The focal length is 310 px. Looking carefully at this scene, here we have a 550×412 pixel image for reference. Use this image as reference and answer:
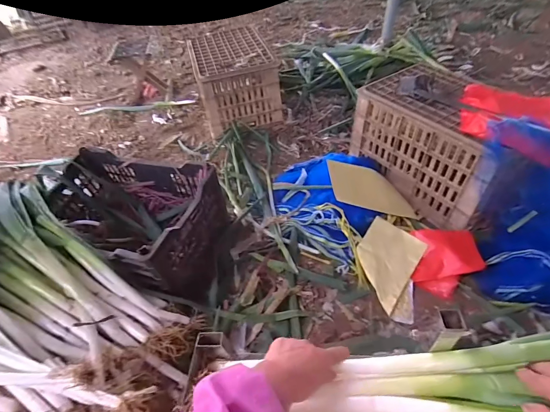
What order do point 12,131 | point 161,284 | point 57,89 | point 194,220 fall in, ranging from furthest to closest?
point 57,89
point 12,131
point 194,220
point 161,284

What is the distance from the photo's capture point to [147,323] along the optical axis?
691 mm

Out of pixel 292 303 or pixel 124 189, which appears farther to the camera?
pixel 124 189

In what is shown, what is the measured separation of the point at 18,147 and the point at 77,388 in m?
1.465

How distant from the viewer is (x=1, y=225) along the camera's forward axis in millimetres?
719

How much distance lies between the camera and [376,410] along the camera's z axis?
0.396 meters

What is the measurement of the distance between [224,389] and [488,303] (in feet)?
2.441

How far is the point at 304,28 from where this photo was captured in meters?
2.223

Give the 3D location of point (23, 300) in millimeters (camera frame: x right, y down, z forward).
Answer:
(-534, 201, 669)

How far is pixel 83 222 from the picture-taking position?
0.821 meters

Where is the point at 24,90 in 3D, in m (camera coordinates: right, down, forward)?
(-1.539, -0.707, 1.931)

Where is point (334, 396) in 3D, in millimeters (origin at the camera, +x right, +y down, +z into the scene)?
(78, 250, 414)

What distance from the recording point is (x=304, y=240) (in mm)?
983

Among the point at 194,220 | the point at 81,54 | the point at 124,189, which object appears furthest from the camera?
the point at 81,54

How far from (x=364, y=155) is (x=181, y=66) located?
1430 millimetres

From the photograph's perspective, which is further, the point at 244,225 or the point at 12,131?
the point at 12,131

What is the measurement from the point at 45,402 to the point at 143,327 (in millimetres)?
196

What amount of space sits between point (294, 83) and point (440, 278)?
3.913 ft

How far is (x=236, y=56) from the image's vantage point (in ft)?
4.284

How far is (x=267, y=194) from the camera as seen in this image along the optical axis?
1138 mm

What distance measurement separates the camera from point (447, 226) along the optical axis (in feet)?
3.159

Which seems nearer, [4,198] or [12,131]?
[4,198]

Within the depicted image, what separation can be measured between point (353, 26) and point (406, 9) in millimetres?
532
